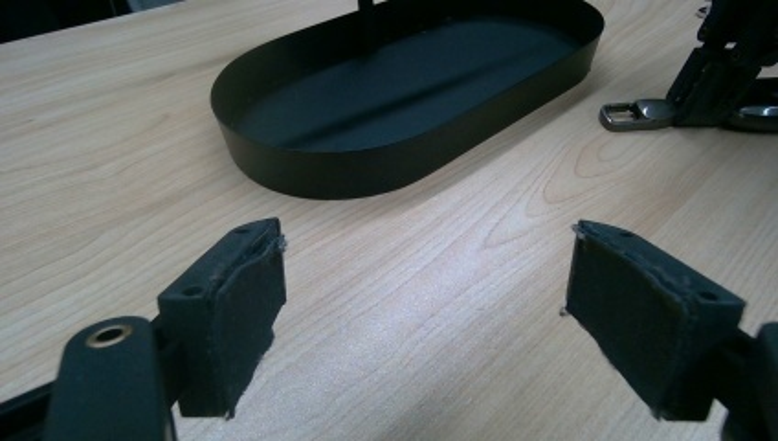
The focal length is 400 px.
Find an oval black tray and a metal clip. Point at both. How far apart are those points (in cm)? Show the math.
Oval black tray: at (355, 103), depth ≈ 27.0 cm
Metal clip: at (646, 114), depth ≈ 23.7 cm
Gap across the image ≈ 17.9 cm
Depth gap = 27.0 - 23.7 = 3.3 cm
Distance = √(gap across the image² + depth gap²) = √(17.9² + 3.3²) = 18.2 cm
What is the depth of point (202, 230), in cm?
19.7
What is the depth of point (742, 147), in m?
0.227
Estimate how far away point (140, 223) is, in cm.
20.1
